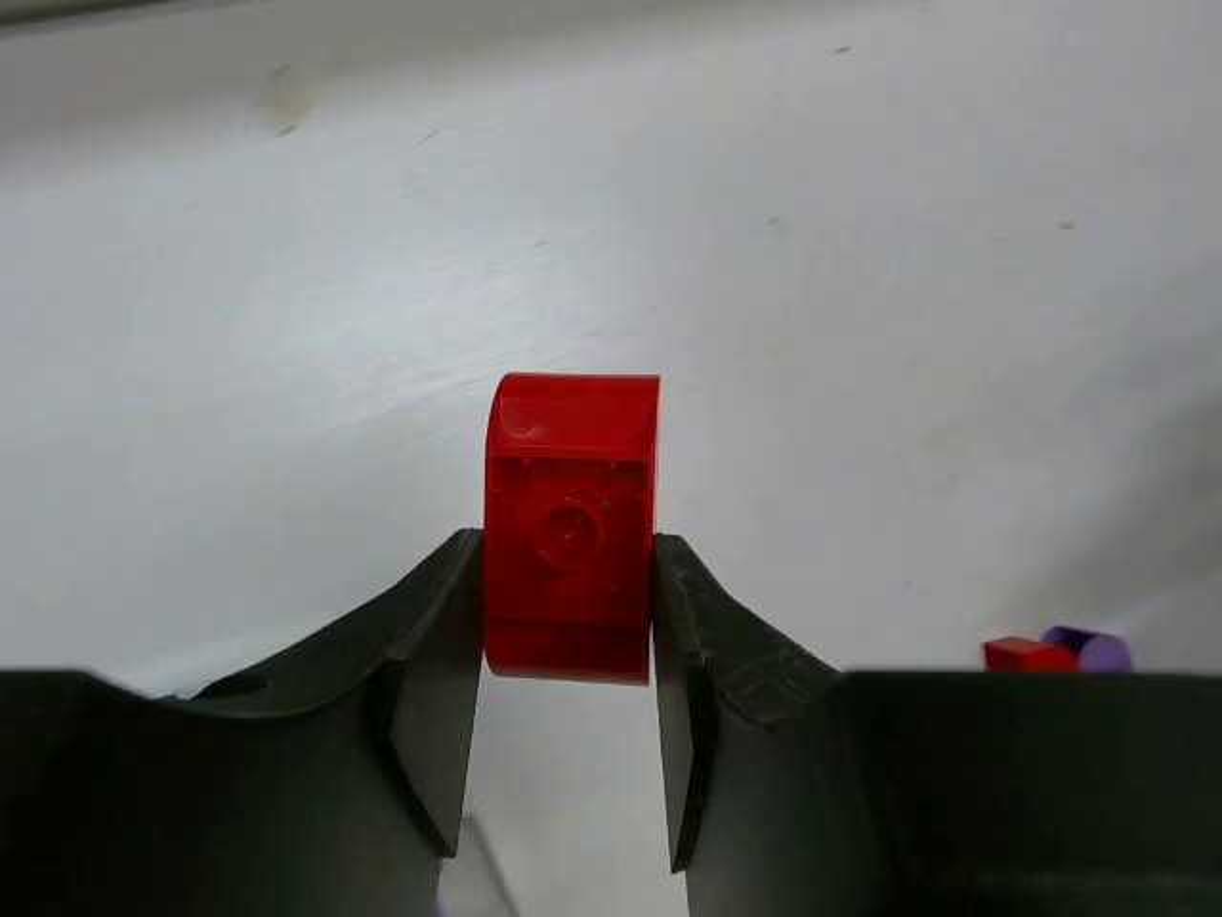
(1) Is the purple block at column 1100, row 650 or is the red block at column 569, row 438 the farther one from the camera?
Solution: The purple block
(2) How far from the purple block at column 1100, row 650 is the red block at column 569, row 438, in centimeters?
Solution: 43.5 cm
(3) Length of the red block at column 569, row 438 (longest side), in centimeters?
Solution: 5.9 cm
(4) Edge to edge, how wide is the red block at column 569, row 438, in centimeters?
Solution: 3.1 cm
